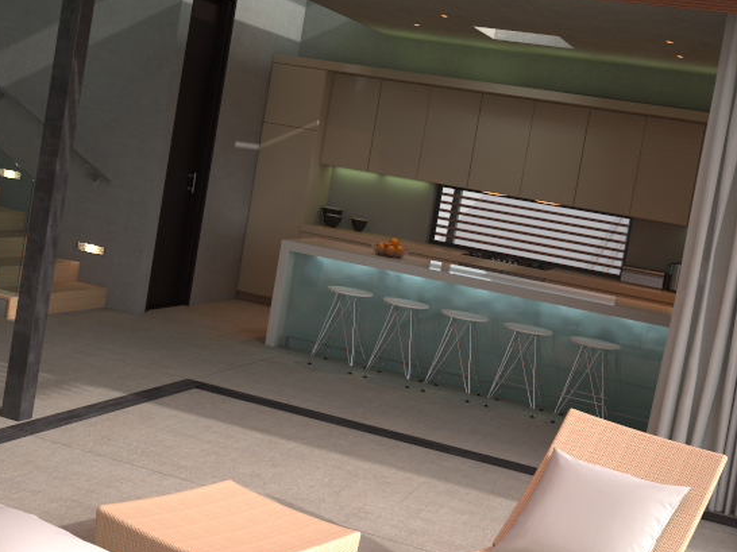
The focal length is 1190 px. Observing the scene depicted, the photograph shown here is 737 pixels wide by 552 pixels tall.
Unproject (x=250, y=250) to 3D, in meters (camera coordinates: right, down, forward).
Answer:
(-1.22, -0.27, 12.29)

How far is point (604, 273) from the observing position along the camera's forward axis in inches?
466

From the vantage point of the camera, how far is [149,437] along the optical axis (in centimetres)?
666

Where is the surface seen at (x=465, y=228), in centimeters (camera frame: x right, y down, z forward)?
(99, -49, 1232)

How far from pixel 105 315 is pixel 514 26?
13.8ft

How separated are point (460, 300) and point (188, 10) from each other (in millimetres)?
3481

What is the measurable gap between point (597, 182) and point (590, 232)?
2.42ft

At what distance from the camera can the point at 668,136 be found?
11.1 metres

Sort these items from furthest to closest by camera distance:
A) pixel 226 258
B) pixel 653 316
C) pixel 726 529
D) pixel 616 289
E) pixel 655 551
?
pixel 226 258, pixel 616 289, pixel 653 316, pixel 726 529, pixel 655 551

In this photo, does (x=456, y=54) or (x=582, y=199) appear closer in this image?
(x=582, y=199)

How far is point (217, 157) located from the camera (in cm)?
1137

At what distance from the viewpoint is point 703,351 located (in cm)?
724

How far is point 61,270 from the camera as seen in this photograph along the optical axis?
1034cm

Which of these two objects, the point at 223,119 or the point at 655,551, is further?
the point at 223,119

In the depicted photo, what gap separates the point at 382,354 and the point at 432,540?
363 centimetres

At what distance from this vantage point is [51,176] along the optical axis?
6.30m

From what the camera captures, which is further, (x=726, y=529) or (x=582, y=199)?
(x=582, y=199)

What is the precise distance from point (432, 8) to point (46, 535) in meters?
6.64

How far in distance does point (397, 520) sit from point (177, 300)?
583 centimetres

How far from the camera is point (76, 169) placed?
416 inches

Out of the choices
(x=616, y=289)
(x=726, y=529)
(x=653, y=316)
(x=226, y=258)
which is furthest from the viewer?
(x=226, y=258)

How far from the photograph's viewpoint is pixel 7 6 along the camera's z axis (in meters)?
10.7

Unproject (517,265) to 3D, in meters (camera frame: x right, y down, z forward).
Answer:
(1.41, -0.11, 11.40)
